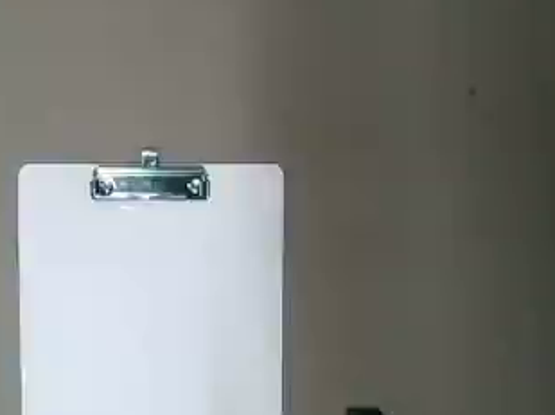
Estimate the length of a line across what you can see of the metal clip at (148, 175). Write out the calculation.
Actual size ≈ 9.5 cm
Edges: (94, 175), (207, 175)
Apparent size = 207 - 94 = 113 px
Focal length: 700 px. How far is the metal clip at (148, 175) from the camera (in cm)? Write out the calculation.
Depth = focal length · actual size / apparent size = 700 · 9.5 / 113 = 58.8 cm
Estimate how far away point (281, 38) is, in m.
0.581
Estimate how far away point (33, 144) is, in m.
0.589
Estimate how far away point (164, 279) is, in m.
0.591
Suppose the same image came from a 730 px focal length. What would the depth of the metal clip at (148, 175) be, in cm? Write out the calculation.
Depth = focal length · actual size / apparent size = 730 · 9.5 / 113 = 61.4 cm
